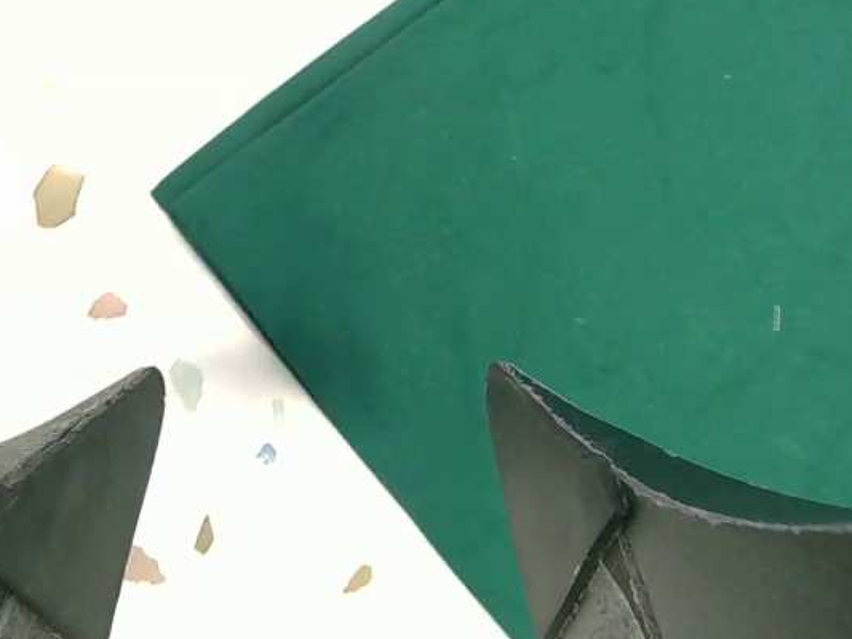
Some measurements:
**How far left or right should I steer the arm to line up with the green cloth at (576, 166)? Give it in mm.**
Right: 86 millimeters

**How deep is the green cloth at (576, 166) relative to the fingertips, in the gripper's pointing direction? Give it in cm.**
9 centimeters

